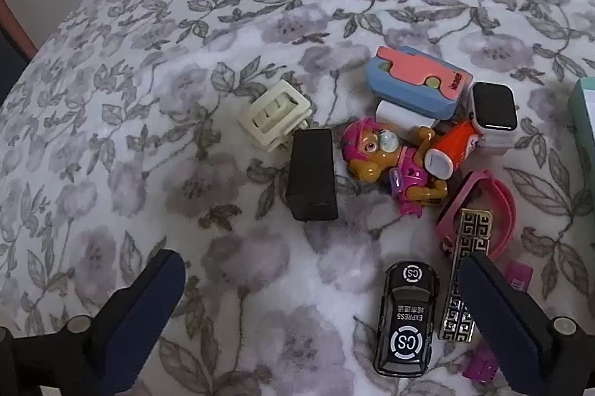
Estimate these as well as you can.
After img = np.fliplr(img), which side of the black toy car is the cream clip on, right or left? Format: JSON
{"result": "right"}
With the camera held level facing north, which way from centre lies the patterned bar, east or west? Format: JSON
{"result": "east"}
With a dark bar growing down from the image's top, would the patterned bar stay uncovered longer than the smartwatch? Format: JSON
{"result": "yes"}
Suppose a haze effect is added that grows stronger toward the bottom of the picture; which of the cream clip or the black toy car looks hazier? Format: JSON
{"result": "the black toy car"}
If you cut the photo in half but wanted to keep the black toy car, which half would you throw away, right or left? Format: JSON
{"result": "left"}
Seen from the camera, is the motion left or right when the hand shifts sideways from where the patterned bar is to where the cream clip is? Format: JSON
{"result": "left"}
